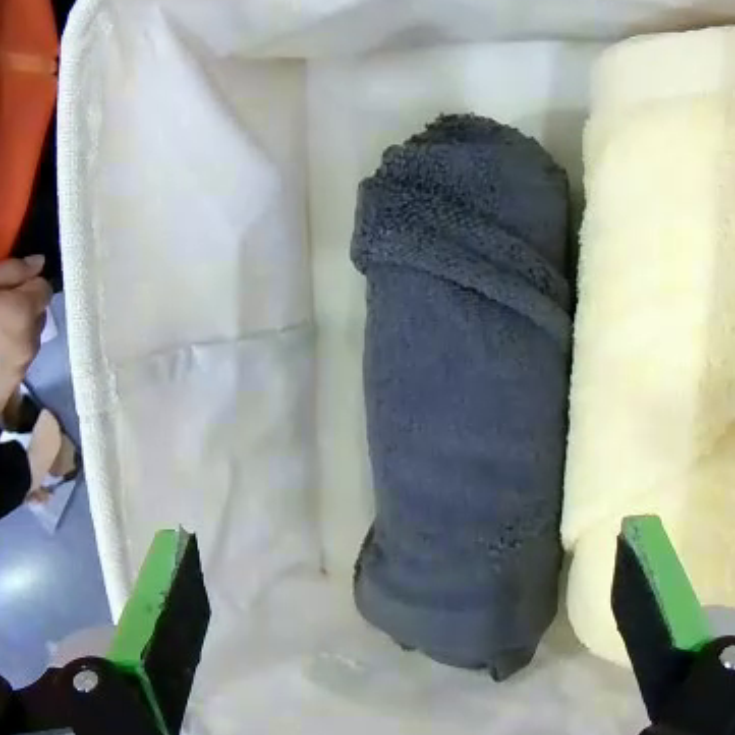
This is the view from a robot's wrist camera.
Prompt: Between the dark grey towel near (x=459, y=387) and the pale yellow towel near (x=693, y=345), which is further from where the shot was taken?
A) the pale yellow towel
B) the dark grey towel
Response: B

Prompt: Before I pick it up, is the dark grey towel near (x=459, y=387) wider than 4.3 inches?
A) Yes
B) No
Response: B

